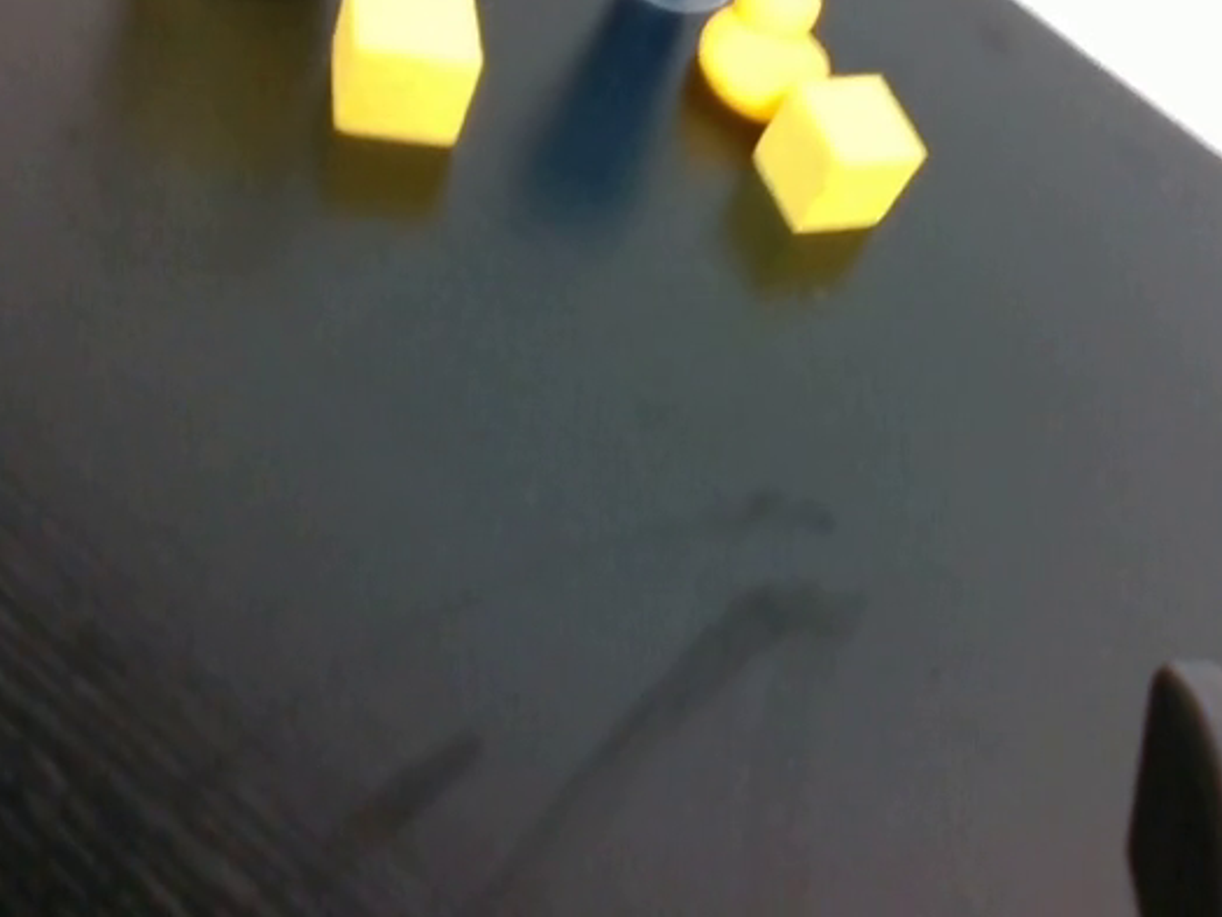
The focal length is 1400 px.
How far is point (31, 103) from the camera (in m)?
0.382
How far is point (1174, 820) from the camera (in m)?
0.087
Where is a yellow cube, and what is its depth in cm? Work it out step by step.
Pixel: (406, 40)
Edges: (335, 45), (481, 63)
Size in the image = √((481 − 335)² + (63 − 45)²) = 147 px
Actual size ≈ 4.3 cm
Distance from the camera = focal length × actual size ÷ size in the image = 1400 × 4.3 ÷ 147 = 41.0 cm
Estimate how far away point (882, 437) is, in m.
0.429
